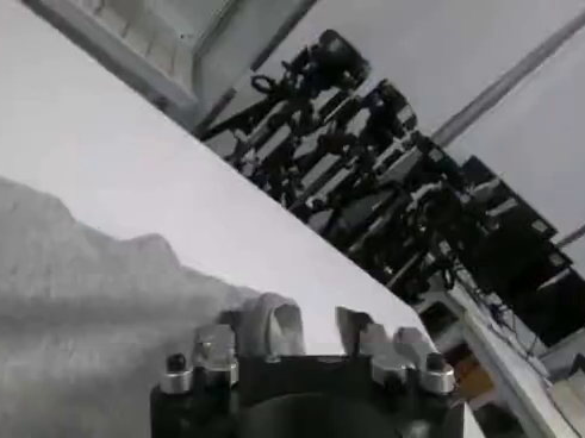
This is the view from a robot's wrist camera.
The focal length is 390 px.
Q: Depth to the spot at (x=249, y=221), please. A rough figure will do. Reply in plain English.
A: 19 in, roughly.
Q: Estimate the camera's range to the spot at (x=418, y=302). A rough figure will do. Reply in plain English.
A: That's 61 in.
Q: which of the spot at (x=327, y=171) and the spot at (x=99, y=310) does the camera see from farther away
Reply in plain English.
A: My answer is the spot at (x=327, y=171).
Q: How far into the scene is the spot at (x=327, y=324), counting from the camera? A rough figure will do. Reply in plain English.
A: Depth: 17 in.
